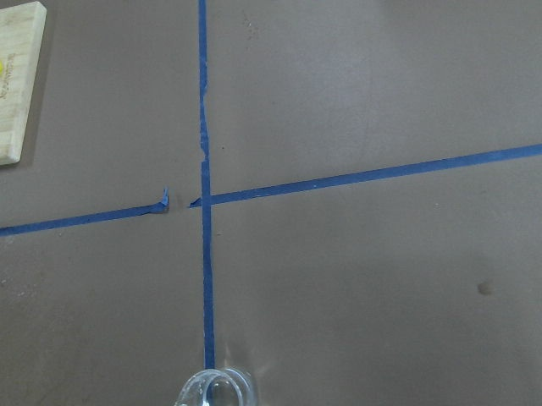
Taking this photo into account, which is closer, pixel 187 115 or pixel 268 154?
pixel 268 154

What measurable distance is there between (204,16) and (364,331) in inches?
16.08

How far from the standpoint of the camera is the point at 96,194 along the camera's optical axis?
0.44 m

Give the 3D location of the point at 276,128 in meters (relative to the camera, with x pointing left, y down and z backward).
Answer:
(-0.005, -0.079, -0.417)

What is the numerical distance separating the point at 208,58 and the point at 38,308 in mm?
333

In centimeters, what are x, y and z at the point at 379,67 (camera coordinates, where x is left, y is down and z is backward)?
(-11.4, -14.3, -41.5)

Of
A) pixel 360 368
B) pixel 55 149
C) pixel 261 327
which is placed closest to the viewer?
pixel 360 368

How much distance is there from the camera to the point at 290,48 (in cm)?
44.6

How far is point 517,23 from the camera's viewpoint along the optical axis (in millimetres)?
399

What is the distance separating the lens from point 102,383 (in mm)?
369

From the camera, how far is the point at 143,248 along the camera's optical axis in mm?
405

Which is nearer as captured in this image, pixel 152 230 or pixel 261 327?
pixel 261 327

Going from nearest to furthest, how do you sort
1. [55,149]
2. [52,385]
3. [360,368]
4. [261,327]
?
[360,368], [261,327], [52,385], [55,149]

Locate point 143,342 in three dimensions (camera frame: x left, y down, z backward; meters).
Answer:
(0.123, 0.134, -0.374)

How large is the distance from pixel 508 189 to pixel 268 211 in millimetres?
221

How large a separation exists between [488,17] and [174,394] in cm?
48.6

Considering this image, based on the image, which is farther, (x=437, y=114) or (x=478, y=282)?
(x=437, y=114)

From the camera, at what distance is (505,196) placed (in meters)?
0.35

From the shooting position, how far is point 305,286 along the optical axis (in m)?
0.36

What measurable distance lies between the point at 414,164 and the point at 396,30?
0.16 metres

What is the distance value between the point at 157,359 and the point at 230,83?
0.988ft

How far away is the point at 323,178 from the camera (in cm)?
38.8

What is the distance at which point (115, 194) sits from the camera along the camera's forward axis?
1.417 ft
